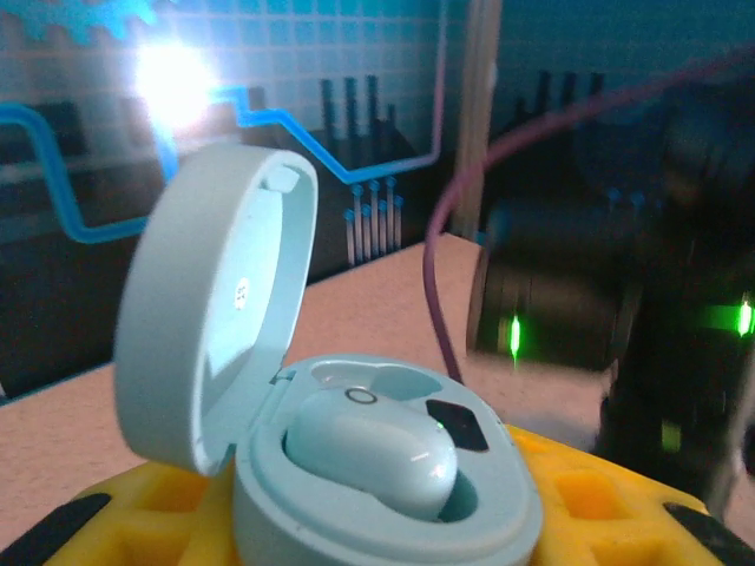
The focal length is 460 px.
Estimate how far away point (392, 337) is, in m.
0.597
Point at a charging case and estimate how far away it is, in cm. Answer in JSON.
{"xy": [174, 366], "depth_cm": 4.6}
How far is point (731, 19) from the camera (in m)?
0.547
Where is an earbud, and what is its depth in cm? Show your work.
Pixel: (352, 436)
Opposite edges: (298, 412), (454, 481)
Size in the image = √((454 − 298)² + (481 − 412)²) = 171 px
Actual size ≈ 2.1 cm
Distance = focal length × actual size / size in the image = 460 × 2.1 / 171 = 5.6 cm
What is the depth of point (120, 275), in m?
0.553
